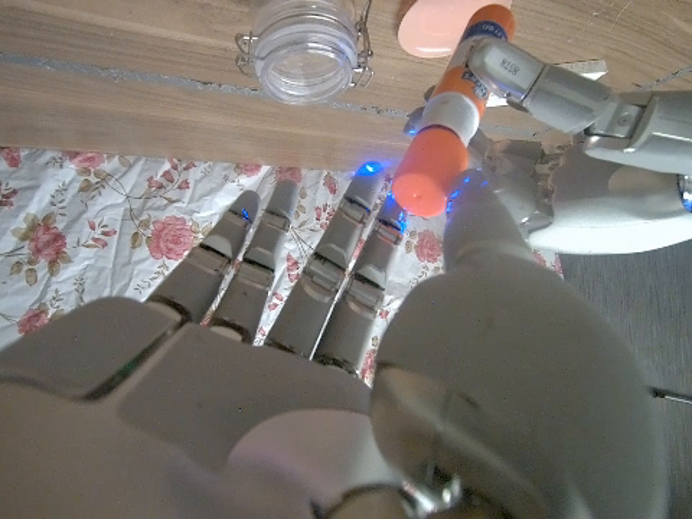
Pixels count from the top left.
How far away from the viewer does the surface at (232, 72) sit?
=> 36.5 cm
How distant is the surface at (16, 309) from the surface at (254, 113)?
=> 48.7 cm
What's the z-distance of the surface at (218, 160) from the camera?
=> 61.6 cm
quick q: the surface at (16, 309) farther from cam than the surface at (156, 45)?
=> yes
